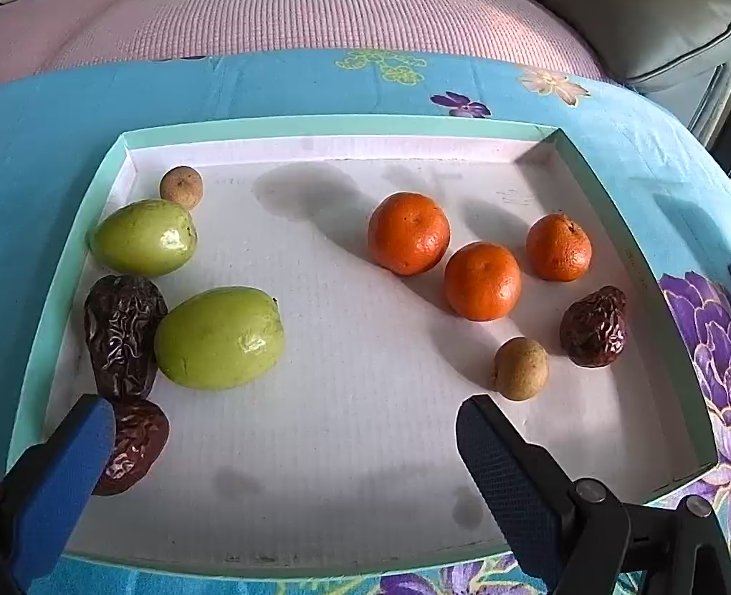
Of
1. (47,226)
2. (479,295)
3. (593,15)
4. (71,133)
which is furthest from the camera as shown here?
(593,15)

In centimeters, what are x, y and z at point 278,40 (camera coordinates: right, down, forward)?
(-8.2, -27.1, 40.1)

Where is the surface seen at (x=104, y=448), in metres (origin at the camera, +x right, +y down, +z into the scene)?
(-0.064, 0.039, 0.092)

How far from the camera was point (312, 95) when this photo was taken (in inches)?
12.17

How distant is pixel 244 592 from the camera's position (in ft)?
0.433

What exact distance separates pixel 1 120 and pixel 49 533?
0.405 meters

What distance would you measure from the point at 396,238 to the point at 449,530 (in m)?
0.127

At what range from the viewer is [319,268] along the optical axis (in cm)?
21.6

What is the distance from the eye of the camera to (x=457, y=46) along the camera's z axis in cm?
42.9

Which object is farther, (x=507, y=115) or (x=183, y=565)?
(x=507, y=115)

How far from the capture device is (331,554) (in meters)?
0.145

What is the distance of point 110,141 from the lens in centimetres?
26.5

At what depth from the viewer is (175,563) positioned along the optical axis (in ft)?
0.435

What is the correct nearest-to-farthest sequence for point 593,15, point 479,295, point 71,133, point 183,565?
point 183,565 → point 479,295 → point 71,133 → point 593,15

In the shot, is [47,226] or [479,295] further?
[47,226]

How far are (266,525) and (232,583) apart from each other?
0.027 m

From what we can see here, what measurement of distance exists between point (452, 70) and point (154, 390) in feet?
1.163

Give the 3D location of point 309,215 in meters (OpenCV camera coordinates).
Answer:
(-0.030, -0.045, 0.236)

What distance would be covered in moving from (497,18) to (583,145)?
0.268m

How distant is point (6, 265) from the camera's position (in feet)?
0.642

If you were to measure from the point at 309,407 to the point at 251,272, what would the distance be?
2.94 inches

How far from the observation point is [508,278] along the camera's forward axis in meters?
0.189

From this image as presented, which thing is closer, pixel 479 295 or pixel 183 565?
pixel 183 565
